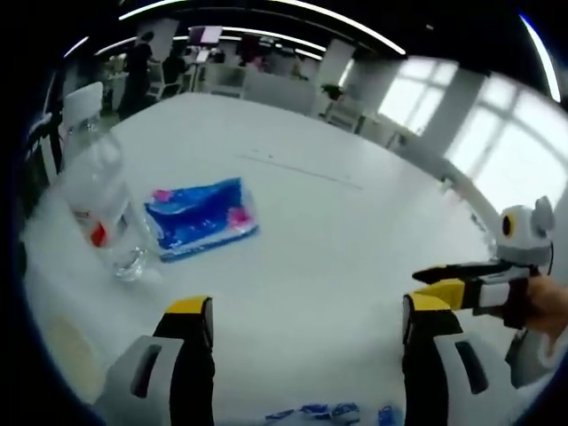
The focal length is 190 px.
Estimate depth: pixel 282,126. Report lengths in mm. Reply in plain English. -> The depth is 594 mm.
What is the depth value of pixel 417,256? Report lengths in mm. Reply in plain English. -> Depth: 327 mm.
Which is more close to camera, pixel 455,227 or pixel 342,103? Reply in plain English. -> That would be pixel 455,227.
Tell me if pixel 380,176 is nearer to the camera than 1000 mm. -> Yes
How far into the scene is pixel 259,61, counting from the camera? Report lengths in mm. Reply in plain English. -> About 2137 mm from the camera.
